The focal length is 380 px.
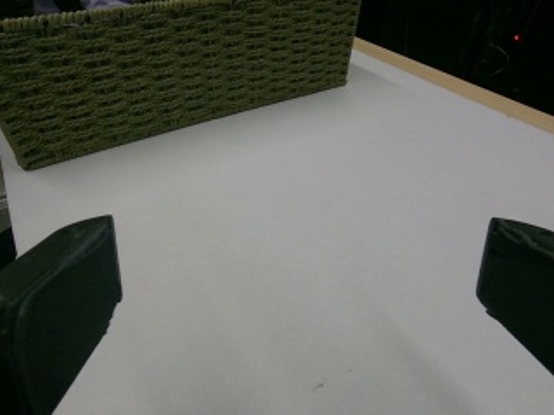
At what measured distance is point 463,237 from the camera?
279 millimetres

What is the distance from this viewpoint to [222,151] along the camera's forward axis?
1.184 ft

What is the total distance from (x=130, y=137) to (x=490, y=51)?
6.156 feet

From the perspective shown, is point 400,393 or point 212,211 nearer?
point 400,393

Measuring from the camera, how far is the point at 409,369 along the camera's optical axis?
0.201 m

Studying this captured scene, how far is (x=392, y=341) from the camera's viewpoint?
0.699ft

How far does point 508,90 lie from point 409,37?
537 mm

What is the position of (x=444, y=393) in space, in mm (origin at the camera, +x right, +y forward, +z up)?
(84, 192, -94)

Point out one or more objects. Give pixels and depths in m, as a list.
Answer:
- basket (160, 70): 0.342 m

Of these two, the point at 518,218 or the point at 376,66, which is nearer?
the point at 518,218

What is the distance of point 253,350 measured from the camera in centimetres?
20.6

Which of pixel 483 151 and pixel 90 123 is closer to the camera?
pixel 90 123

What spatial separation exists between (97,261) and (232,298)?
0.161 m

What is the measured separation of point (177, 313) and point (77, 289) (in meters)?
0.161

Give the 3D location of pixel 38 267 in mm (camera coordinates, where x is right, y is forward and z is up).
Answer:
(-41, 64, -10)

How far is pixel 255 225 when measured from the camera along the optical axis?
0.926 ft

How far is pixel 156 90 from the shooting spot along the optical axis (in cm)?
35.1

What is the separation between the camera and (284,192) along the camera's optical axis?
12.36 inches
